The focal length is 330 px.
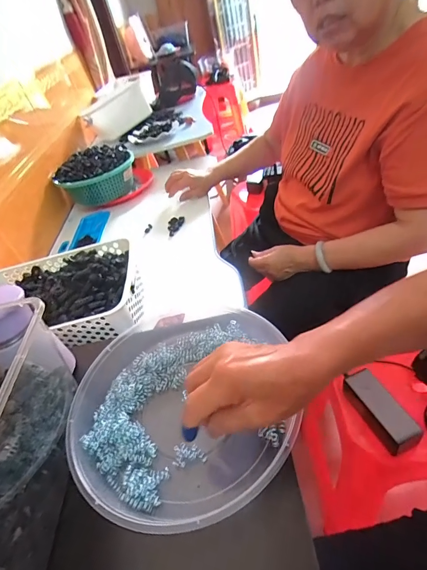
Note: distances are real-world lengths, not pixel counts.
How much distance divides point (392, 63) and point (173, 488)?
700 millimetres

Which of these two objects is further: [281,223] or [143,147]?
[143,147]

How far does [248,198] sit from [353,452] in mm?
898

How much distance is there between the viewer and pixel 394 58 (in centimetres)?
55.2

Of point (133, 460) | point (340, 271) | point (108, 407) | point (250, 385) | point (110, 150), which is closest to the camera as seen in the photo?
point (250, 385)

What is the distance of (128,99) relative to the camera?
1.300 meters

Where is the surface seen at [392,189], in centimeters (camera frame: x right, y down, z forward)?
(31.3, -16.7, 58.4)

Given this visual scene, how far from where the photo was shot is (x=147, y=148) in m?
1.152

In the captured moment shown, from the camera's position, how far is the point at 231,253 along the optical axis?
102.4 centimetres

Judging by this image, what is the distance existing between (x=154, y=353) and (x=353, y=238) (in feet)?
1.530

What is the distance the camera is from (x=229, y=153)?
2.008m

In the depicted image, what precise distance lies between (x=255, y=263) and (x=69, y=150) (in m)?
0.970

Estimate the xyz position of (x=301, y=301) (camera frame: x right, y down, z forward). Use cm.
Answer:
(19.5, 3.6, 74.2)

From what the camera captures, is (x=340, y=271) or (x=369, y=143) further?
(x=340, y=271)

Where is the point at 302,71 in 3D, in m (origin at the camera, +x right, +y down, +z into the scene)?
(0.212, -0.505, 0.790)

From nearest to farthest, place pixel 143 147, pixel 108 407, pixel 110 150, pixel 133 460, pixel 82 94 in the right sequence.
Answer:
1. pixel 133 460
2. pixel 108 407
3. pixel 110 150
4. pixel 143 147
5. pixel 82 94

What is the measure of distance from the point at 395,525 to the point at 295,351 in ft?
1.095

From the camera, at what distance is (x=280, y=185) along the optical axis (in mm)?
825

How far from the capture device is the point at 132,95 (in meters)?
1.305

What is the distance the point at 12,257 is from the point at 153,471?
632 mm

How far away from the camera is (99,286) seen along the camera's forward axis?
0.566 m

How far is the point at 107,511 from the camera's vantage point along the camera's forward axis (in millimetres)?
270

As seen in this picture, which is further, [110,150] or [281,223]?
[110,150]
